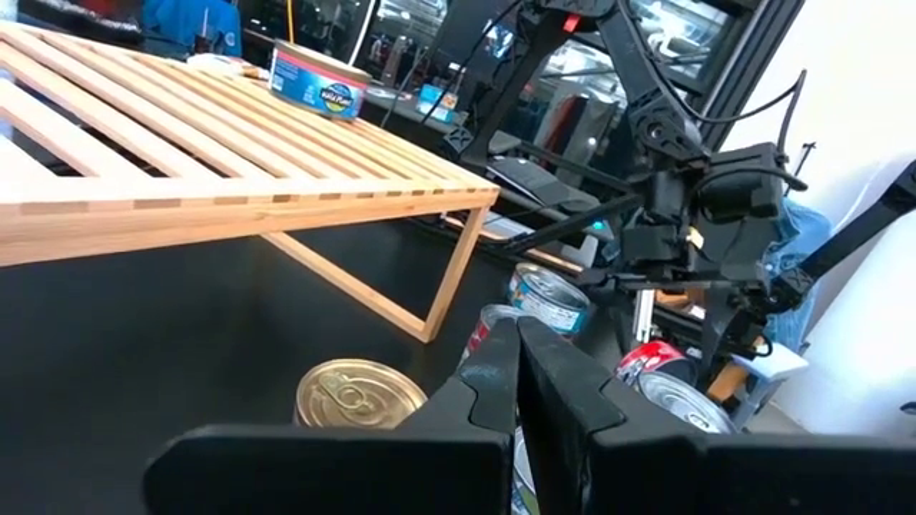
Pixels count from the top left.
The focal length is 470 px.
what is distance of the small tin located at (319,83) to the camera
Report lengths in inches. 12.9 inches
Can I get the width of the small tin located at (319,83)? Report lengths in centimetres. 3.8 centimetres
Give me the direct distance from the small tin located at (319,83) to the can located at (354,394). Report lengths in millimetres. 215 millimetres
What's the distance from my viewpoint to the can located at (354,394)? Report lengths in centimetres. 28.3 centimetres
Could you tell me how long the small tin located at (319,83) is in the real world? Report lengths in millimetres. 66 millimetres
